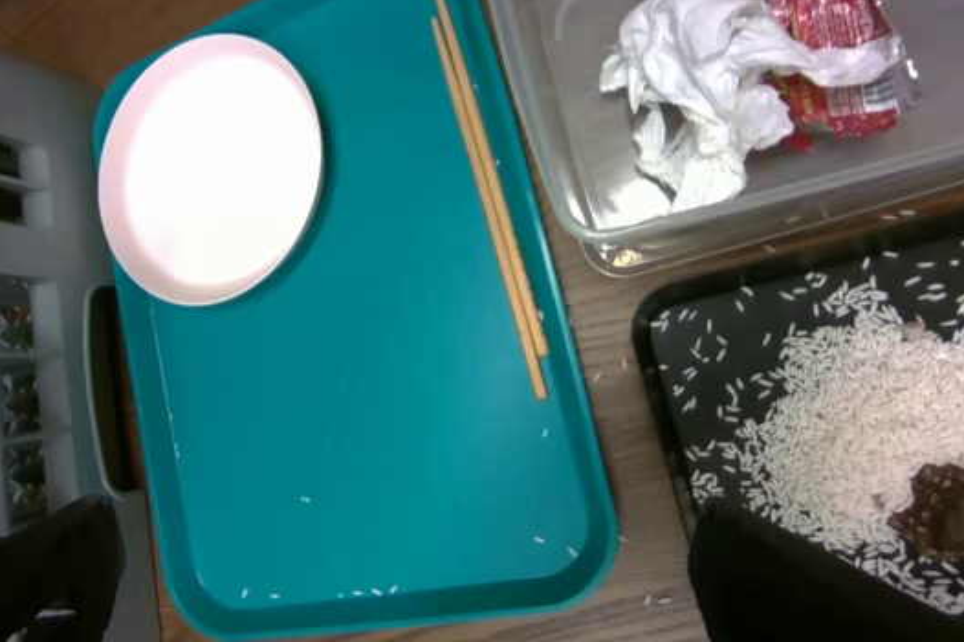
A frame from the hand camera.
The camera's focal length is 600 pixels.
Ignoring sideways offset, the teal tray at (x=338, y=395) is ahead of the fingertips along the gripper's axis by 0.253 metres.
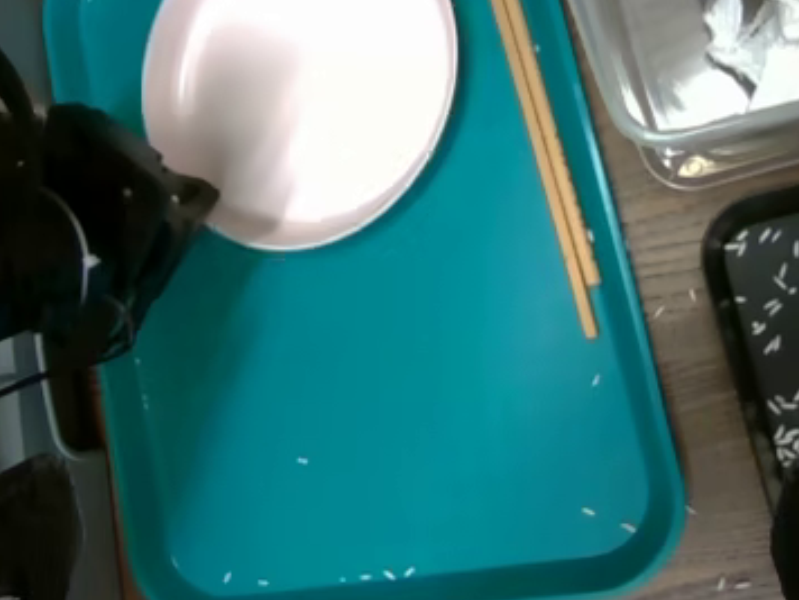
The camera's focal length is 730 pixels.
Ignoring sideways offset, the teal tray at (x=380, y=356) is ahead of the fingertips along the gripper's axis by 0.242 metres.
